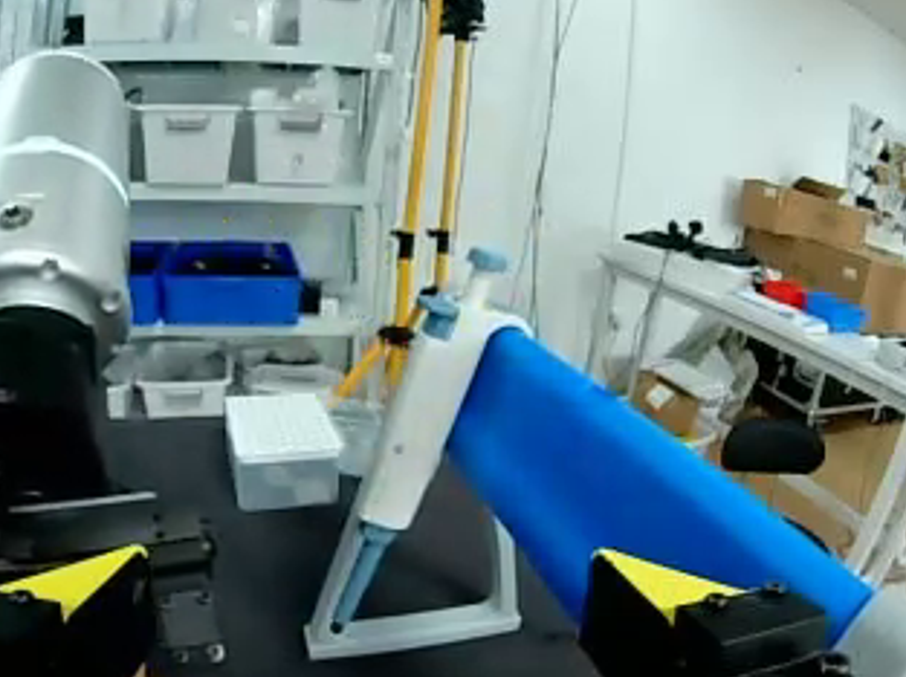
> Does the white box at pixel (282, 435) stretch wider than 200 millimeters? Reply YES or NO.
NO
